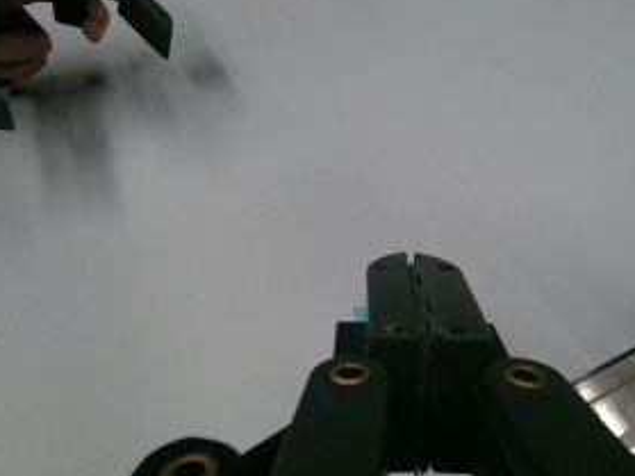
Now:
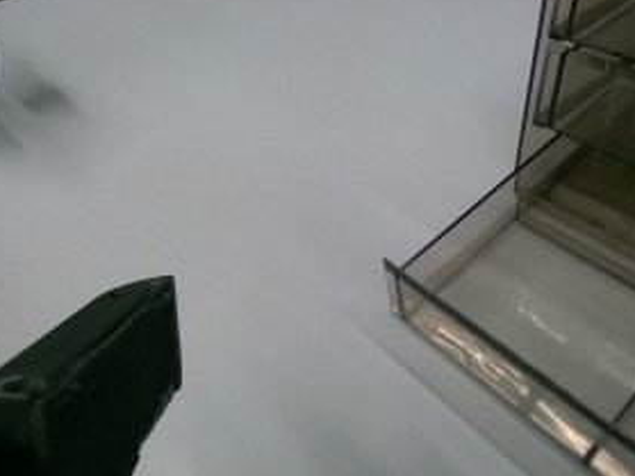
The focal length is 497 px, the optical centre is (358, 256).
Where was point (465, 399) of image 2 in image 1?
out of view
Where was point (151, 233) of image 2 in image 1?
[274, 253]
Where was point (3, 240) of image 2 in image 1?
[143, 222]
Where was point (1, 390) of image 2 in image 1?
on the gripper
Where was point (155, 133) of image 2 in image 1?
[300, 135]
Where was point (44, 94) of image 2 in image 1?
[207, 68]
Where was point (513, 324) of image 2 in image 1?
out of view
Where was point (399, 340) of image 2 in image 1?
hidden
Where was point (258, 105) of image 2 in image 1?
[409, 125]
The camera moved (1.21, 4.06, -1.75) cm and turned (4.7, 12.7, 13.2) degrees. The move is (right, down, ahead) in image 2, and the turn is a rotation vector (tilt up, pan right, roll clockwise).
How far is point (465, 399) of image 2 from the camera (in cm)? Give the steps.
In image 1: out of view, so can't triangulate
Depth by eye ≈ 15.6 cm
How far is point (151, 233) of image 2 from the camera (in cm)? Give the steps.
In image 1: (274, 253)
Lens distortion: small
With the camera's turn undone = (274, 253) rotated by (-4.7, -12.7, -13.2) degrees = (161, 329)
Shift in y = 329 - 233 = 96 px
Pixels from centre = 329 - 256 = 73 px
Depth = (focal length × move down - pixels from centre × move ahead) / shift = (497 × 4.06 - 73 × (-1.75)) / 96 = (2017.82 - (-127.75)) / 96 = 2145.57 / 96 = 22.3 cm
